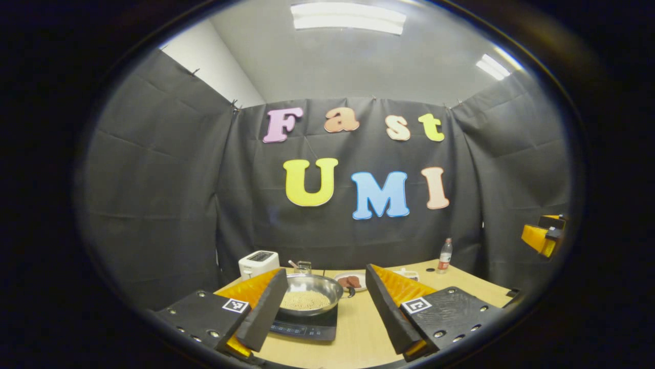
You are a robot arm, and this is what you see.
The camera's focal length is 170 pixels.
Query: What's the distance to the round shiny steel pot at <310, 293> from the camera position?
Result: It's roughly 52.5 cm from the lens.
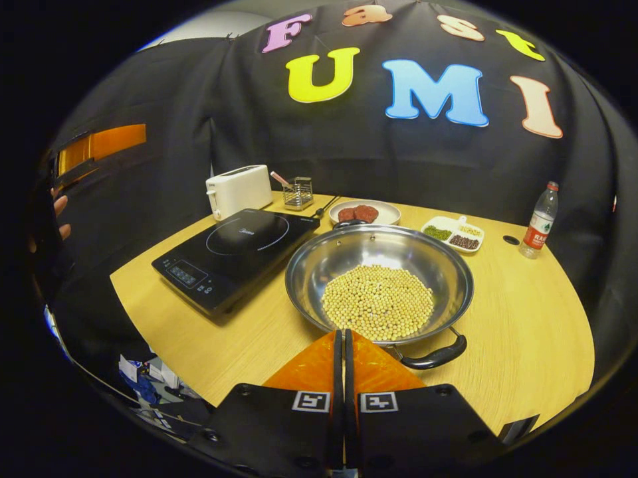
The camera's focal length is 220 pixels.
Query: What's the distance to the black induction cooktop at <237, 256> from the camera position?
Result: It's roughly 37.3 cm from the lens.
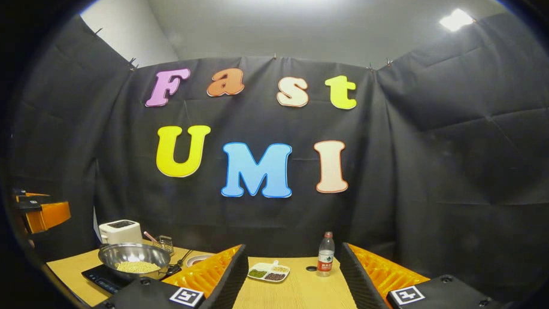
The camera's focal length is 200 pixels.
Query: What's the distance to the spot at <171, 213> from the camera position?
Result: It's roughly 89.3 cm from the lens.
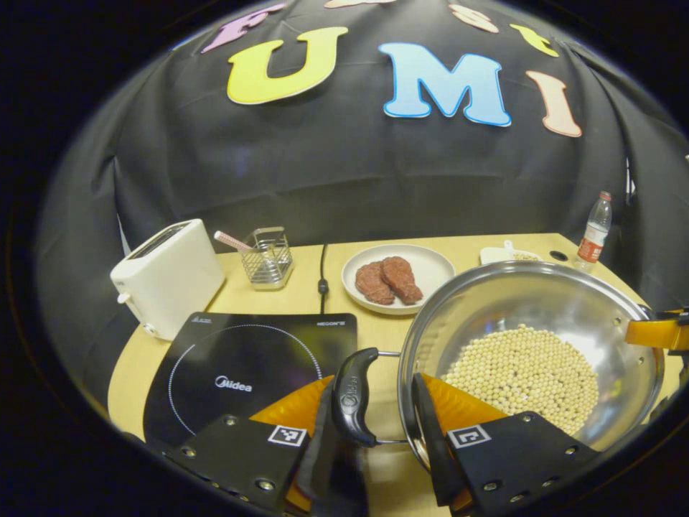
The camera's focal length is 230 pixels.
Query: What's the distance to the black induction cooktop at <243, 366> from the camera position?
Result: It's roughly 22.0 cm from the lens.
